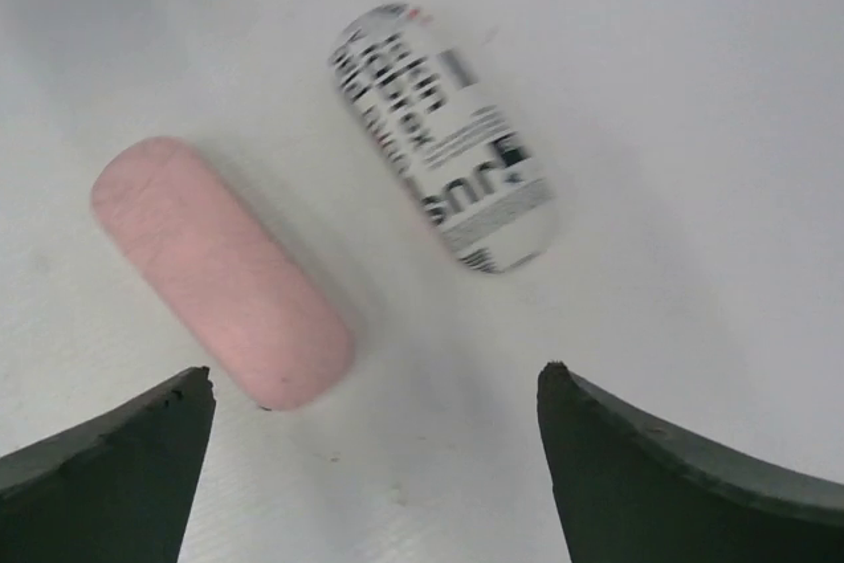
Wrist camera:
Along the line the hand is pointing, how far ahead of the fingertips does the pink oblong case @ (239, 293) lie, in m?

0.100

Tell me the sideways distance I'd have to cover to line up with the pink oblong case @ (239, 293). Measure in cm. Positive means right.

-6.2

